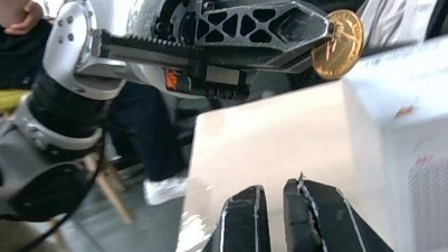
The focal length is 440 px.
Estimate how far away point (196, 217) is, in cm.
48.1
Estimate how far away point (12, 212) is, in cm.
35.3
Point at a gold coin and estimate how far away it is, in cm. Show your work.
Position in the image: (333, 58)
Edges: (324, 79), (354, 12)
Size in the image = sqrt((354 - 324)**2 + (79 - 12)**2) = 73 px
Real size ~ 2.3 cm
Distance from the camera = focal length * real size / size in the image = 440 * 2.3 / 73 = 13.9 cm
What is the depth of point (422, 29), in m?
1.14
